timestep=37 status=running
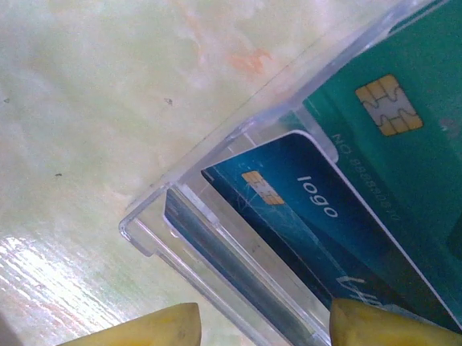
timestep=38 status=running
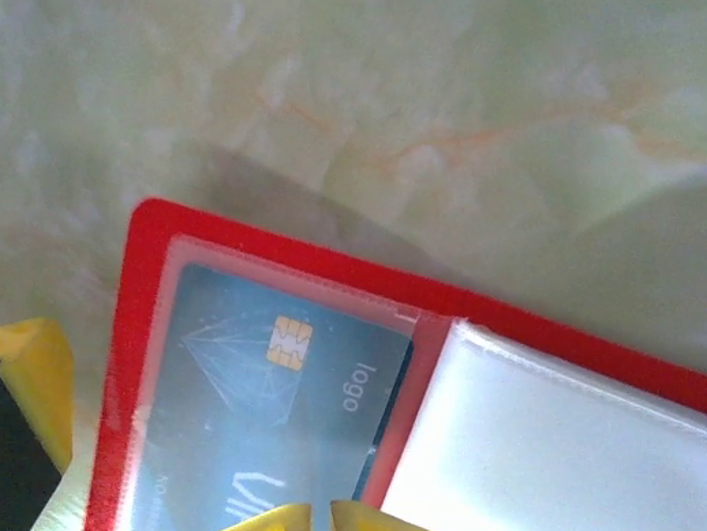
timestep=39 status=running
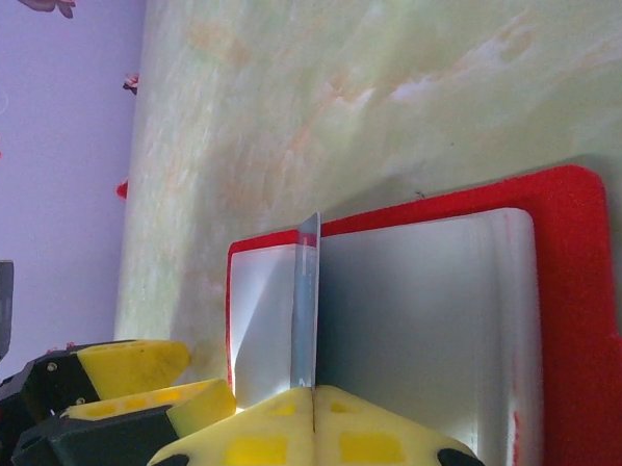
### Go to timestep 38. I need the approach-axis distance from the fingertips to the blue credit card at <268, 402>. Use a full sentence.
The fingertips would come level with the blue credit card at <268, 402> after a forward move of 32 mm.

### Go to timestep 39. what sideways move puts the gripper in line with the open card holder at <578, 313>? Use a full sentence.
The lateral offset of the open card holder at <578, 313> from the gripper fingertips is 45 mm right.

